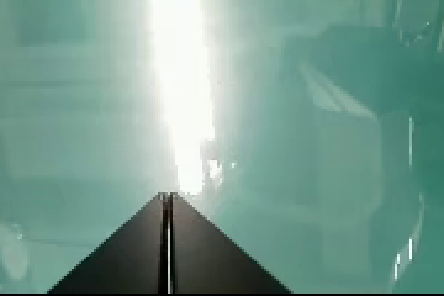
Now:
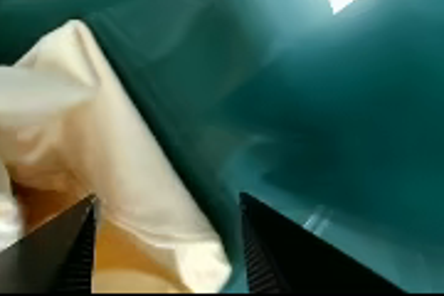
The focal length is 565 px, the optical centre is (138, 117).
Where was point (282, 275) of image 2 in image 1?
on the gripper
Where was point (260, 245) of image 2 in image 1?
on the gripper
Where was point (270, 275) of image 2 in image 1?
on the gripper
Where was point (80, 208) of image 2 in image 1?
on the gripper
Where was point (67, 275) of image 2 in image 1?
on the gripper
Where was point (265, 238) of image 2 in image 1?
on the gripper
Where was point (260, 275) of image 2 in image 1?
on the gripper
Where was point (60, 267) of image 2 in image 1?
on the gripper
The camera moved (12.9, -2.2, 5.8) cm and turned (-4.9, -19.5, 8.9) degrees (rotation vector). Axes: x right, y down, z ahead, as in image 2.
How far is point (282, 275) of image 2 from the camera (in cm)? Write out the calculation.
Same point in image 1: it moves with the camera, so can't triangulate
Depth ~ 12.2 cm
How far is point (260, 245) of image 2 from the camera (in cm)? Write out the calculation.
Same point in image 1: it moves with the camera, so can't triangulate
Depth ~ 13.9 cm
